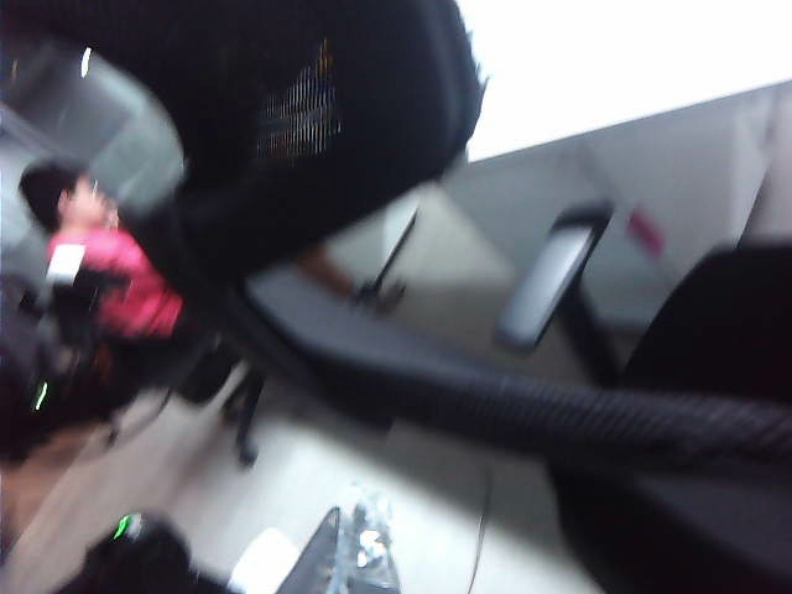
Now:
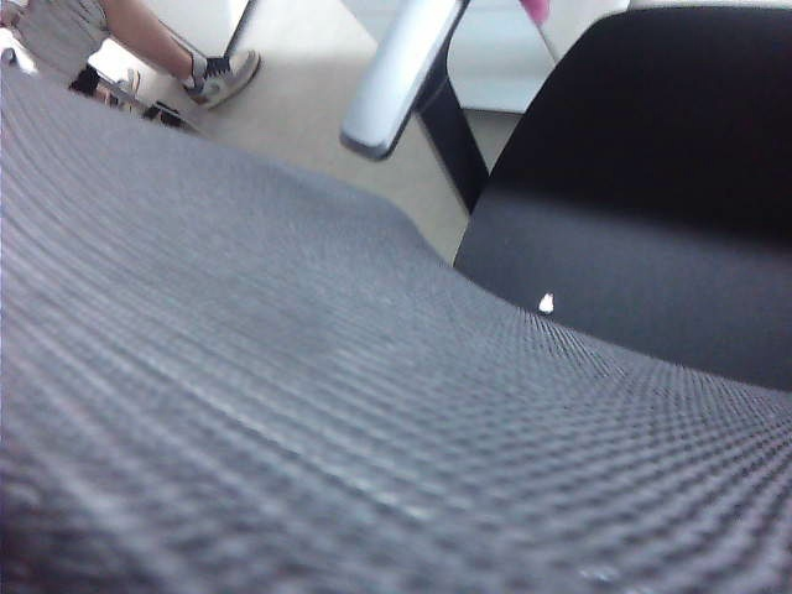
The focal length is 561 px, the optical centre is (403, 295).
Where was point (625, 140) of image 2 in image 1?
[746, 347]
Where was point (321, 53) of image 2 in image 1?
[458, 276]
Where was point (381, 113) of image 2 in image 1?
[526, 318]
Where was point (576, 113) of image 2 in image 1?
[696, 323]
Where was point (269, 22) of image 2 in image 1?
[415, 253]
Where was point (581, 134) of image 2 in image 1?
[703, 341]
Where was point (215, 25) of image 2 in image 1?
[372, 255]
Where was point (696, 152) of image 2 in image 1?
out of view
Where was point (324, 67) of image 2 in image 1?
[461, 287]
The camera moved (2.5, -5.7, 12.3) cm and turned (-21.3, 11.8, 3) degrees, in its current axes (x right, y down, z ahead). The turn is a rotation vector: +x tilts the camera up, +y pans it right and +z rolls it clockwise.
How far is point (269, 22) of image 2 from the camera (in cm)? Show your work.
Match in image 1: (415, 253)
Lens distortion: small
Corrected for the turn = (415, 253) rotated by (21.3, -11.8, -3) degrees = (283, 25)
Parallax in x = 283 - 269 = 14 px
Pixels from centre = 283 - 403 = -120 px
Depth = (focal length · move right - pixels from centre · move ahead) / parallax = (561 · 2.5 - (-120) · 12.3) / 14 = (1402.5 - (-1476)) / 14 = 2878.5 / 14 = 205.6 cm
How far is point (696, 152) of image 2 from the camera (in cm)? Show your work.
Match in image 1: out of view, so can't triangulate
Depth ≈ 58.7 cm
